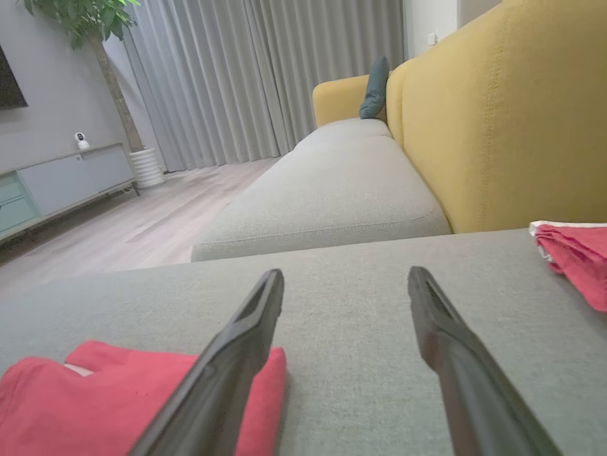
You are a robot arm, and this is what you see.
Estimate depth: the point at (231, 120). Roughly is fine. Spell it out. -> three hundred eighty-eight centimetres
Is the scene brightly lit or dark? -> The scene is brightly and evenly lit.
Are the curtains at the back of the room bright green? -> No, the curtains are grey.
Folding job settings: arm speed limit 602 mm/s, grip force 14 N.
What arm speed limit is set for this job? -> 602 mm/s
The point at (152, 370) is how far from the camera? Roughly is fine. Spell it out. -> twenty-four centimetres
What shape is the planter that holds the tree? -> It is roughly cylindrical, like a round bucket.
how far between the point at (229, 155) and the red garment seen at (107, 399)
Roughly is fine. Spell it out. -> four hundred six centimetres
In terms of depth, which comes first from the camera: the point at (533, 90) or the red garment seen at (107, 399)? -> the red garment seen at (107, 399)
